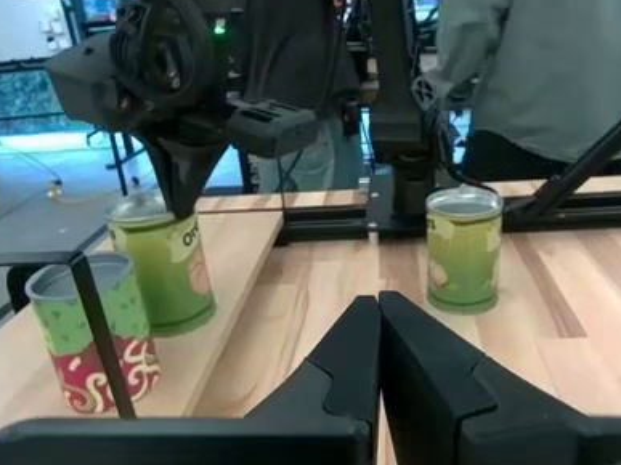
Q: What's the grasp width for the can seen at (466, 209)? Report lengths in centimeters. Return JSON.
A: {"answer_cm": 6.2}
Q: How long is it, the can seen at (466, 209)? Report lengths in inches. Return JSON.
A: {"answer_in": 4.6}
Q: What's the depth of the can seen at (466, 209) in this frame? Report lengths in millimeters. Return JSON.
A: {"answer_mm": 456}
